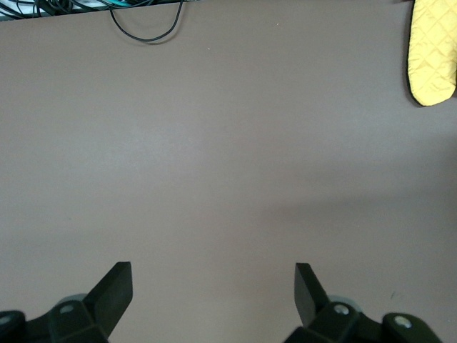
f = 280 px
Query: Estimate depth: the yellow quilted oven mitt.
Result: 0.571 m.
